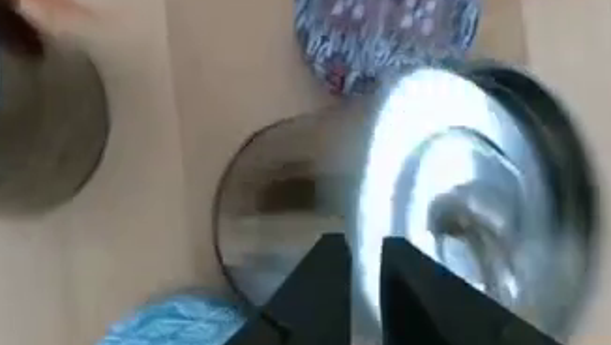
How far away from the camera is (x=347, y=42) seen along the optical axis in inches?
7.84

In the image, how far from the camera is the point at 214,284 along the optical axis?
23.4 centimetres

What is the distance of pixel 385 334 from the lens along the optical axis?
9.9 cm

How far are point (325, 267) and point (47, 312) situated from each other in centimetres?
18.1

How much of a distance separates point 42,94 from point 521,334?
0.15 m

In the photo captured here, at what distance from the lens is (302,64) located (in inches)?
9.40

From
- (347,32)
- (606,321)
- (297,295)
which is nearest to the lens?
(297,295)

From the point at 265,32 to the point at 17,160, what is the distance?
0.11 m

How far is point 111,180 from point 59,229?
2.7 centimetres

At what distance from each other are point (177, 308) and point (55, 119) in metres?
0.08

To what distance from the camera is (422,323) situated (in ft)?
0.26

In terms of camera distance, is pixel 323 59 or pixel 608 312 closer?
pixel 323 59

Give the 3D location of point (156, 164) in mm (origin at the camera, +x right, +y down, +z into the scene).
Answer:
(-58, -3, 237)

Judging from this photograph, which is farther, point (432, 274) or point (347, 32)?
point (347, 32)

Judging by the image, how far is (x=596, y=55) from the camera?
0.24 m

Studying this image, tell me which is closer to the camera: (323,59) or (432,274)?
(432,274)

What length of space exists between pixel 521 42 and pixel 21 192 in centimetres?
19.1

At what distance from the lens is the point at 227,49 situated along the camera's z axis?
0.24 meters

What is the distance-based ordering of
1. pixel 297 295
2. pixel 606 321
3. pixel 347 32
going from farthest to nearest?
1. pixel 606 321
2. pixel 347 32
3. pixel 297 295

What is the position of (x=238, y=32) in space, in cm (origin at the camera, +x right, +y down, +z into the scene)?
(-2.6, -5.5, 24.0)

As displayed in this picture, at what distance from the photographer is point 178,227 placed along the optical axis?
0.24m

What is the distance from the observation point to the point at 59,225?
0.774 ft

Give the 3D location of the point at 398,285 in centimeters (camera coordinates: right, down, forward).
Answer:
(1.4, 1.7, 9.0)
